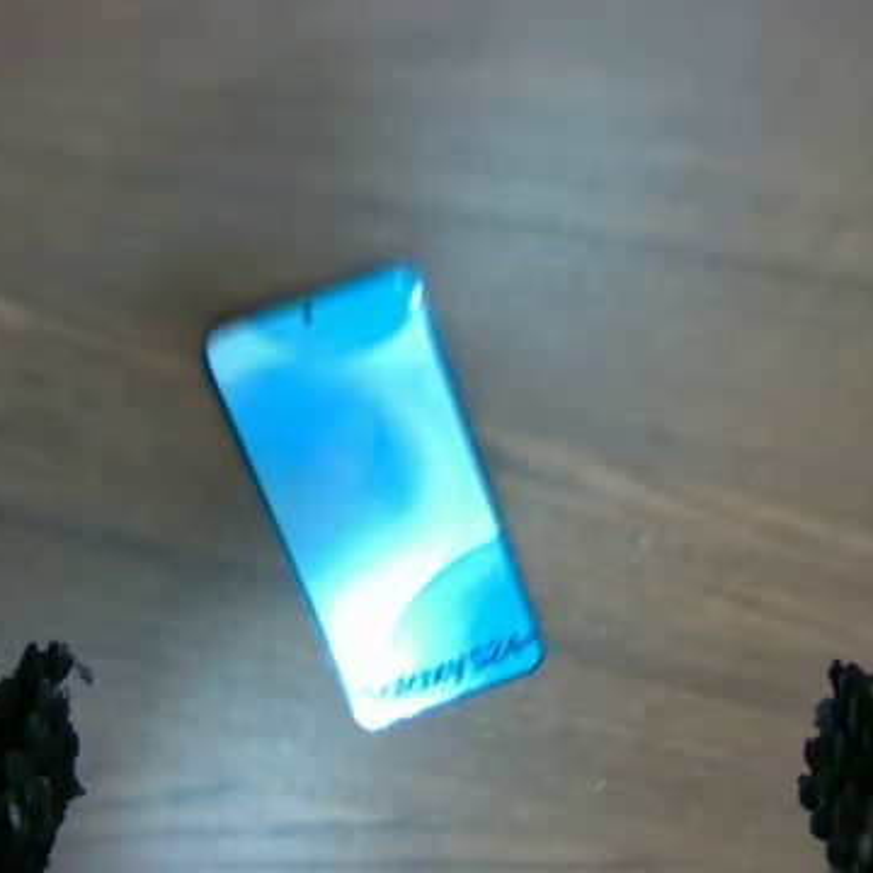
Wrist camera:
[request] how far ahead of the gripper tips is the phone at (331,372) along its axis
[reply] 6.6 inches
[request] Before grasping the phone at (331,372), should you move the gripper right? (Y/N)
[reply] N
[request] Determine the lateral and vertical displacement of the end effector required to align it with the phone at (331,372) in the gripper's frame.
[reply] left 1.5 inches and down 0.8 inches
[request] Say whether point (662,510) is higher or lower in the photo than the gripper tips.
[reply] higher
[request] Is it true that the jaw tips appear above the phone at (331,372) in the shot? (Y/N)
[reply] N
